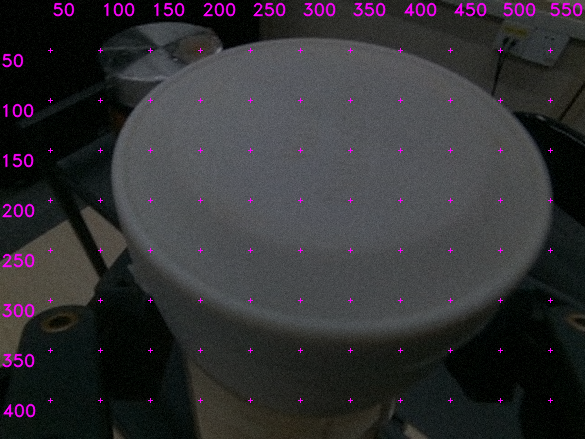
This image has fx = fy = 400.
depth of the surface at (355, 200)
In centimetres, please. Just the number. 5.5
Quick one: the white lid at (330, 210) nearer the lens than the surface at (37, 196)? yes
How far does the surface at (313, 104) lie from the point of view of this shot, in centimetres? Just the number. 6.6
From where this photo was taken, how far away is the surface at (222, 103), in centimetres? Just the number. 6.5
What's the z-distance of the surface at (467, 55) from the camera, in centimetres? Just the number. 132.6
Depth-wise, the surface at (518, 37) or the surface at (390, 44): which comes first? surface at (518, 37)
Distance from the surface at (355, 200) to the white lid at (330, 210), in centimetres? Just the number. 0.4
